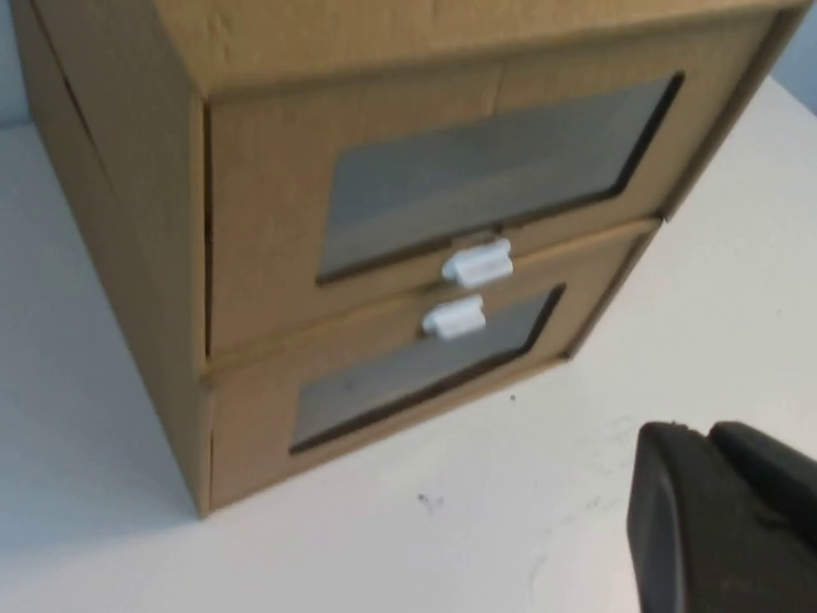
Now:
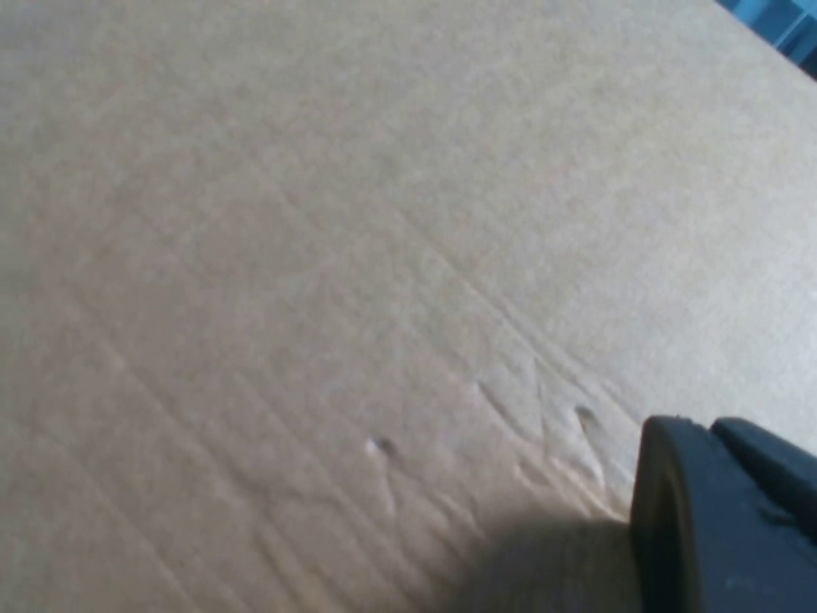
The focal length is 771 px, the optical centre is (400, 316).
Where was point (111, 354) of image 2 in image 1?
out of view
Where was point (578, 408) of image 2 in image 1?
out of view
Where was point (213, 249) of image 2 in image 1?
out of view
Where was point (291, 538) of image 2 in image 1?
out of view
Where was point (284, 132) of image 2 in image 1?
out of view
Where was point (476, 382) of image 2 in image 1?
out of view
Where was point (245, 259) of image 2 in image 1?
out of view
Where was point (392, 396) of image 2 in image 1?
out of view
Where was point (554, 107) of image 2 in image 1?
out of view
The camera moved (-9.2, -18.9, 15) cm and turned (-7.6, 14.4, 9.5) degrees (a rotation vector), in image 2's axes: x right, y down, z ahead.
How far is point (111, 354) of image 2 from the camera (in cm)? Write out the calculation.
Match in image 1: out of view, so can't triangulate
Depth by eye ≈ 11.1 cm
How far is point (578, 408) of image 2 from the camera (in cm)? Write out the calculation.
Match in image 1: out of view, so can't triangulate
Depth by eye ≈ 13.3 cm
